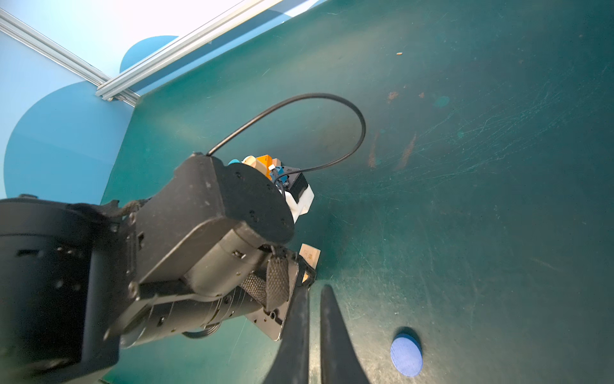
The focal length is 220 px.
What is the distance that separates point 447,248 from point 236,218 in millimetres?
238

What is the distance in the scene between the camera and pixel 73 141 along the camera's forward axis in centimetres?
61.9

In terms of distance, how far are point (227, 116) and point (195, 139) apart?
3.95 inches

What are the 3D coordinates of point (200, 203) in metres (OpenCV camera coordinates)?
(-0.052, 0.012, 0.101)

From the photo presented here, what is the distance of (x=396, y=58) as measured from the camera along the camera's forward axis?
0.35m

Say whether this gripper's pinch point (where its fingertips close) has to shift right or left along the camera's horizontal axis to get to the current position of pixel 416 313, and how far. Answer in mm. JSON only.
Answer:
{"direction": "right", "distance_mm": 117}

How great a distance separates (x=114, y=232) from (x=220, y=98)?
480 millimetres

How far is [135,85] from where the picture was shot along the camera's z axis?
0.71 meters

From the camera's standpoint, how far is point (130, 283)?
102 mm

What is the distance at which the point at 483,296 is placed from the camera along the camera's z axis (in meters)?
0.21

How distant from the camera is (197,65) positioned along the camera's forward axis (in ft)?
2.12

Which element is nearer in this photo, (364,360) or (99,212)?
(99,212)

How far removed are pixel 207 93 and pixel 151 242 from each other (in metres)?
0.55

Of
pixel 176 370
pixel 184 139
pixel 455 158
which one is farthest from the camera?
pixel 184 139

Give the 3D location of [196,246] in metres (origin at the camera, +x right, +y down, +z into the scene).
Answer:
(-0.056, 0.032, 0.106)

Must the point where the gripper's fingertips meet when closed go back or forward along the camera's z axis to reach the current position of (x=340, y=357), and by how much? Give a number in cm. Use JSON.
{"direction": "back", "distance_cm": 3.4}

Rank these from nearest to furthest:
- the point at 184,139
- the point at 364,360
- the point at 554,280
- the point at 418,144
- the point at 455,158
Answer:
the point at 554,280 < the point at 364,360 < the point at 455,158 < the point at 418,144 < the point at 184,139

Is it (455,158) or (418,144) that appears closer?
(455,158)

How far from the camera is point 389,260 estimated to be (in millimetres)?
261

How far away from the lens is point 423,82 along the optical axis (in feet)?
1.04

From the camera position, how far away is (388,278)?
0.26 m

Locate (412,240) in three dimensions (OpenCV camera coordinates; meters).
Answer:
(0.123, 0.072, 0.258)

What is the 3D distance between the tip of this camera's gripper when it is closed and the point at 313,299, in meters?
0.22

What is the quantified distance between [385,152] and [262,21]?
0.46m

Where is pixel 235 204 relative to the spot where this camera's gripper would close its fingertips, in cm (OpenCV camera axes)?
(-3.7, -3.7, 1.8)

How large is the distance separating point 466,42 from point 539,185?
206 mm

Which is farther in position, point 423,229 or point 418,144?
point 418,144
